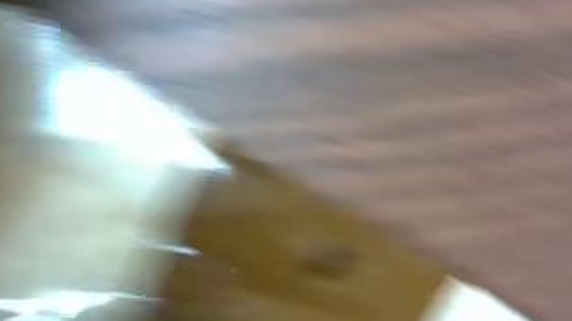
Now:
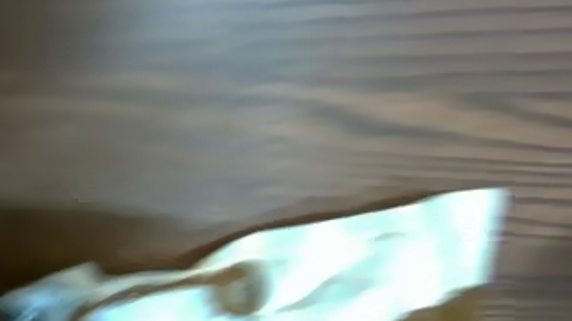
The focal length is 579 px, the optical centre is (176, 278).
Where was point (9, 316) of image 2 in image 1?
out of view
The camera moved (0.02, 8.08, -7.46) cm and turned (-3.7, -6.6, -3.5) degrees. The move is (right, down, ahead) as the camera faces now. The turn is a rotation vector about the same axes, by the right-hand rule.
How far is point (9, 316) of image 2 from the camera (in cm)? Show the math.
Same point in image 1: out of view, so can't triangulate
Depth: about 21.5 cm
